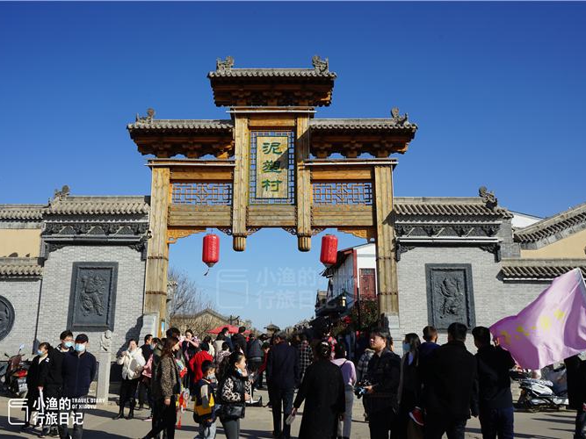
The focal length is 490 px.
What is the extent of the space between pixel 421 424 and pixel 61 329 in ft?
35.5

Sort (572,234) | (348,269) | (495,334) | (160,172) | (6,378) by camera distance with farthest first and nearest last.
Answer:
(348,269)
(572,234)
(160,172)
(6,378)
(495,334)

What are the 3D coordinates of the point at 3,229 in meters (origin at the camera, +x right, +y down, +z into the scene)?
(-10.94, 0.38, 18.09)

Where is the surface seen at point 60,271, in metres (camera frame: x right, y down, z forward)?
(-6.35, 1.42, 13.11)

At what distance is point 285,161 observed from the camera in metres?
13.9

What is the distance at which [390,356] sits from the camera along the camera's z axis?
17.5ft

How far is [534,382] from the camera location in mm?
10376

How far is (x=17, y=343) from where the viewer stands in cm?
1272

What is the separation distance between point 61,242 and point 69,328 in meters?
2.38

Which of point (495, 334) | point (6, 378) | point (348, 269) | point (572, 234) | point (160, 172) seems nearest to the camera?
point (495, 334)

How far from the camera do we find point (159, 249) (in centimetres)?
1316

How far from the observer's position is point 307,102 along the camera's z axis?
14369mm

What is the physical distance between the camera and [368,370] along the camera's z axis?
5.48 meters

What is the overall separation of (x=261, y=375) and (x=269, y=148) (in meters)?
6.25

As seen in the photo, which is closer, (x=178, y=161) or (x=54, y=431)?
(x=54, y=431)

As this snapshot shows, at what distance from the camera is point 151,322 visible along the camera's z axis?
40.8 ft

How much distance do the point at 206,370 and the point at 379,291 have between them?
804 cm

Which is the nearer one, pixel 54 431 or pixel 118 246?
pixel 54 431

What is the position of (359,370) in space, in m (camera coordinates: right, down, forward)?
(1.08, 2.44, 7.95)

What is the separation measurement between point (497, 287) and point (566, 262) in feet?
7.28

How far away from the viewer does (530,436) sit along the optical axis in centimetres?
774

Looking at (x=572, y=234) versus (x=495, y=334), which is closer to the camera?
(x=495, y=334)

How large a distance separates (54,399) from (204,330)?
34.3 meters
